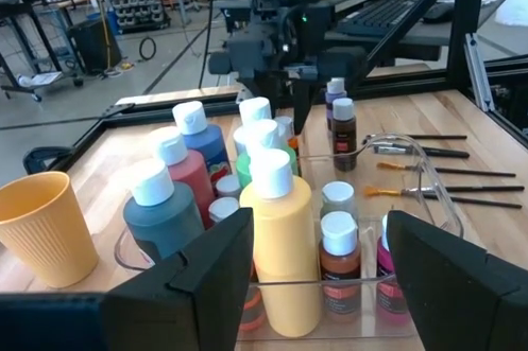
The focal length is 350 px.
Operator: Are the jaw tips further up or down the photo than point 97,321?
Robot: up
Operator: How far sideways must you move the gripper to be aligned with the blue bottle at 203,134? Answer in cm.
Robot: 9.1 cm left
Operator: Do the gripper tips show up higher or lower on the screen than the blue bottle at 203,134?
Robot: lower
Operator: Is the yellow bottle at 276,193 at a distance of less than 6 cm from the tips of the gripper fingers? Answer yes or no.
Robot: no
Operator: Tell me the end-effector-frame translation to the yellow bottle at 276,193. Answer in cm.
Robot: 1.9 cm left; 3.8 cm down; 10.5 cm forward
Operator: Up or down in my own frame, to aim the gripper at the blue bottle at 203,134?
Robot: down
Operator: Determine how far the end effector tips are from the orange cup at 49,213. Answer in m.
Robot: 0.318 m
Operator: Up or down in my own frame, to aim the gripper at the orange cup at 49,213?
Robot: down
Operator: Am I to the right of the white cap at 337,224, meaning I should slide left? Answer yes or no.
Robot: no
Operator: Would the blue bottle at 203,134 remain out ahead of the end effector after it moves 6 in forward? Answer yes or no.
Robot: yes
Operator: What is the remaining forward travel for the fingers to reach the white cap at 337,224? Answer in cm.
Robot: 12.9 cm
